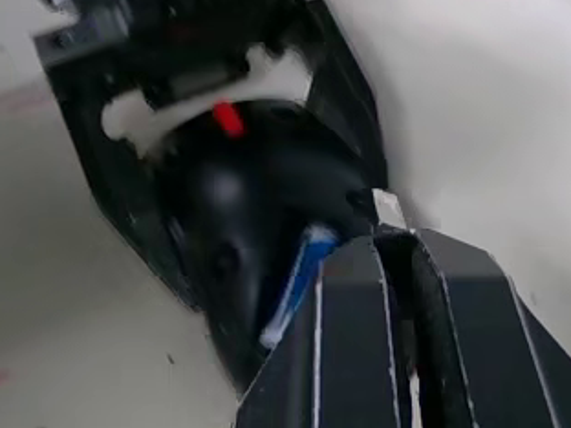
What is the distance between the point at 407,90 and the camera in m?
0.242

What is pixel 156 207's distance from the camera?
0.198 meters

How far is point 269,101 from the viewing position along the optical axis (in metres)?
0.216

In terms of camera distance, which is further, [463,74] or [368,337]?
[463,74]

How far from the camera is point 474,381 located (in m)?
0.064

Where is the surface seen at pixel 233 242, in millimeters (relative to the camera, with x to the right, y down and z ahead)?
(-13, 7, 187)

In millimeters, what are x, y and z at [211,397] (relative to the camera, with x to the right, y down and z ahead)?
(-19, 47, 186)

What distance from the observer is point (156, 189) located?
0.664 feet

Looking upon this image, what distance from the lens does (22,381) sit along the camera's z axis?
0.195 meters

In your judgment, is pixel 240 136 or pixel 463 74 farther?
pixel 463 74

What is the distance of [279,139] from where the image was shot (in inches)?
7.94

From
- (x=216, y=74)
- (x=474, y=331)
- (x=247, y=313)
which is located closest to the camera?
(x=474, y=331)

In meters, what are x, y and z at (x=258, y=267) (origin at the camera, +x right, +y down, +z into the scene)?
(-0.007, 0.014, 0.183)

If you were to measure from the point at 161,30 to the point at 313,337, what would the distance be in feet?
0.476

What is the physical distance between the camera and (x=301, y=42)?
23.0 centimetres

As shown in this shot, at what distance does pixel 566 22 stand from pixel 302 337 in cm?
22.7

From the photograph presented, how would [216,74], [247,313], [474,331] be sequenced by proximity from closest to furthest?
[474,331]
[247,313]
[216,74]

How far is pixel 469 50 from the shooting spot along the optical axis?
252 mm

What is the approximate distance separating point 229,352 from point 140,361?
27 millimetres

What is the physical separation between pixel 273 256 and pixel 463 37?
0.124 metres

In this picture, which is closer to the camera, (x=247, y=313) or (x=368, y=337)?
(x=368, y=337)

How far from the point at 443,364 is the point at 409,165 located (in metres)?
0.159
